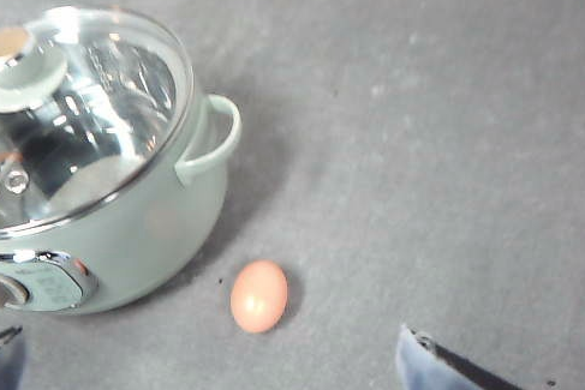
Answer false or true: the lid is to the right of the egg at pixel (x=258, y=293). false
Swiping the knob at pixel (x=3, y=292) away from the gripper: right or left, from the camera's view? left
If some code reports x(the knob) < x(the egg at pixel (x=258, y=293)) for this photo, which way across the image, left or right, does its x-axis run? right
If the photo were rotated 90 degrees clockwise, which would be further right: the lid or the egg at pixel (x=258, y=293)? the lid
